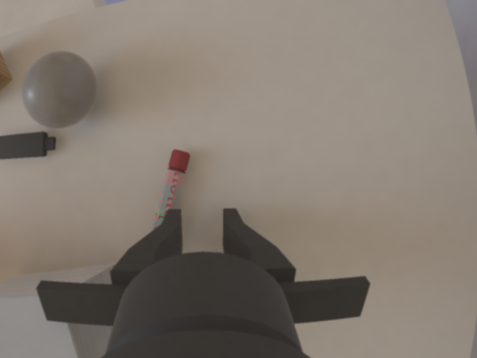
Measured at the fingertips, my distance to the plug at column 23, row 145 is 12.0 cm.
